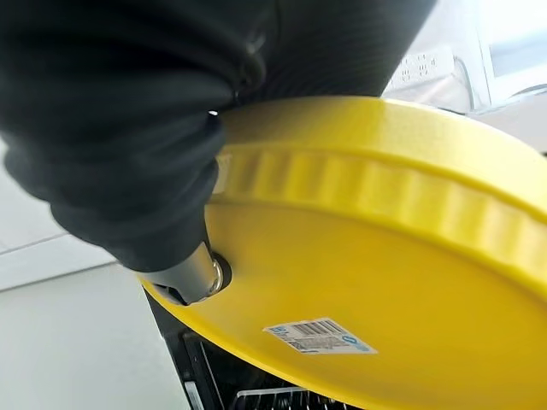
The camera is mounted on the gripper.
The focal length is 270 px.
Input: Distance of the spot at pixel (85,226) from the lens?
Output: 0.063 m.
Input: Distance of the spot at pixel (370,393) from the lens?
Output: 0.192 m.
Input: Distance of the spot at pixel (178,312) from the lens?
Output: 0.181 m.
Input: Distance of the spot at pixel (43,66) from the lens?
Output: 0.042 m.
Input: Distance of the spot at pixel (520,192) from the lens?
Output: 0.061 m.
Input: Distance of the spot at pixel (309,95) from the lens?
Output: 0.083 m.
